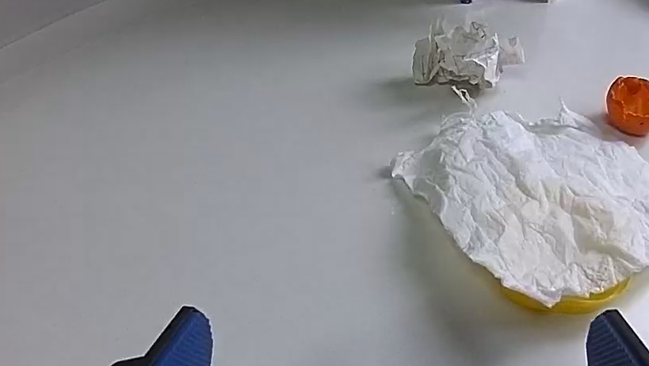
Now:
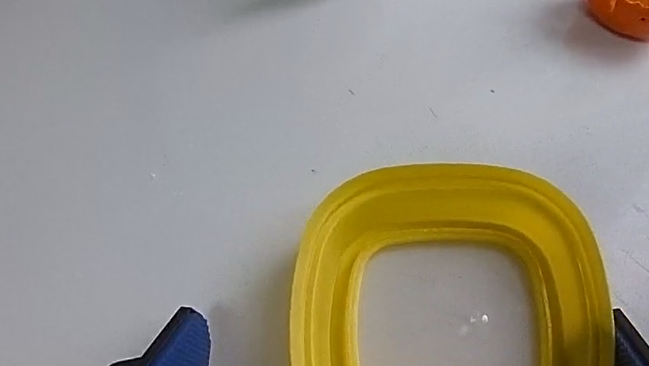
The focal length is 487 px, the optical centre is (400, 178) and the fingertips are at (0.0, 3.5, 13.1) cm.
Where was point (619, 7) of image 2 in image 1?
[628, 118]
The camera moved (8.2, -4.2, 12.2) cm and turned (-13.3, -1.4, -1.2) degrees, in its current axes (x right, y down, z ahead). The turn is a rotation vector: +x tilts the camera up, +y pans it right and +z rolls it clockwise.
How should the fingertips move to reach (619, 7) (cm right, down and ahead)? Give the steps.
Same point in image 1: (628, 118)
Lens distortion: too large to triangulate
Estimated depth ~ 16.7 cm
Right of the camera ~ 8.5 cm
Down from the camera ~ -6.6 cm
From the fingertips = (right, down, depth) - fingertips = (8.5, -6.6, 16.7) - (0.0, 3.5, 13.1) = (8.5, -10.1, 3.6) cm
Between the fingers? no
